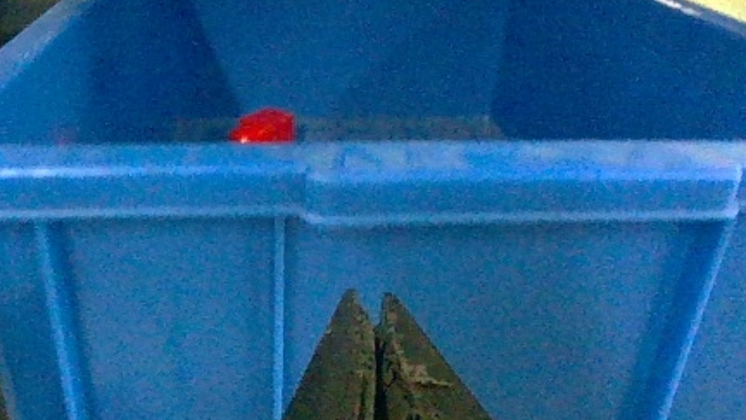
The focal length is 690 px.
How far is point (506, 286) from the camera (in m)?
0.21
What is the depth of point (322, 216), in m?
0.18
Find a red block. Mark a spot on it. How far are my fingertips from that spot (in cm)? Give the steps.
Where the fingertips would meet: at (365, 311), depth ~ 10.1 cm
Red block: at (261, 125), depth ~ 60.4 cm
Forward = object depth - fingertip depth = 60.4 - 10.1 = 50.3 cm
Right of the fingertips ~ -4.6 cm
Down from the fingertips ~ -4.8 cm
Distance = sqrt(forward**2 + right**2 + down**2) = sqrt(50.3**2 + (-4.6)**2 + (-4.8)**2) = 50.7 cm
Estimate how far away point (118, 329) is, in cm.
21.4
